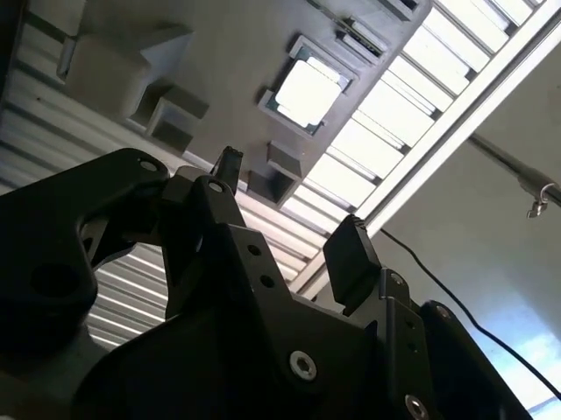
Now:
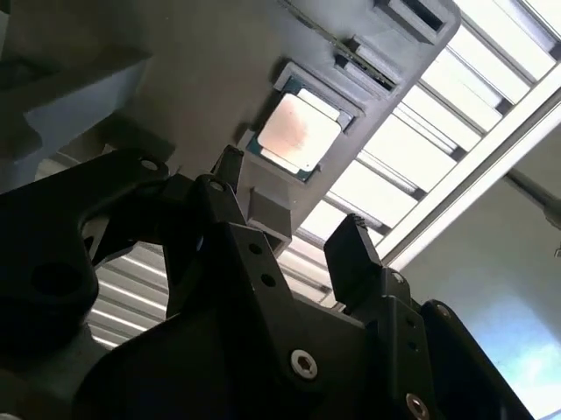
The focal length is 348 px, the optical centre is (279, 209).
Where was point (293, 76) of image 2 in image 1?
[303, 47]
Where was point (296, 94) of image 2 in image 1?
[306, 61]
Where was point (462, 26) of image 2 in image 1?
[433, 7]
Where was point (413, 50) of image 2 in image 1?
[396, 27]
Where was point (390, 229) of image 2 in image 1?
[381, 180]
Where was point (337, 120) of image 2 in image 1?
[337, 82]
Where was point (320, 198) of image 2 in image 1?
[323, 151]
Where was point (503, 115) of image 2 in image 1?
[470, 81]
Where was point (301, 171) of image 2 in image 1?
[309, 125]
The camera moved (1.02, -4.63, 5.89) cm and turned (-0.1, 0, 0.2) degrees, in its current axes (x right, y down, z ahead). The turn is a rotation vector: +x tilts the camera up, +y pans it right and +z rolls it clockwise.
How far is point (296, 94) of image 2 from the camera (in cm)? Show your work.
Match in image 1: (306, 61)
Lens distortion: small
Corrected for the turn = (306, 61) rotated by (0.1, 0, -0.2) degrees = (306, 60)
Shift in y = 60 − 94 = -34 px
Pixels from centre = 60 − 209 = -149 px
Depth = (focal length × move down − pixels from centre × move ahead) / shift = (348 × (-4.63) − (-149) × 5.89) / (-34) = (-1611.24 − (-877.61)) / (-34) = -733.63 / (-34) = 21.6 cm
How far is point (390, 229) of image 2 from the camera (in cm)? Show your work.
Match in image 1: (381, 180)
Lens distortion: small
Corrected for the turn = (381, 180) rotated by (0.1, 0, -0.2) degrees = (381, 179)
Shift in y = 179 − 229 = -50 px
Pixels from centre = 179 − 209 = -30 px
Depth = (focal length × move down − pixels from centre × move ahead) / shift = (348 × (-4.63) − (-30) × 5.89) / (-50) = (-1611.24 − (-176.7)) / (-50) = -1434.54 / (-50) = 28.7 cm
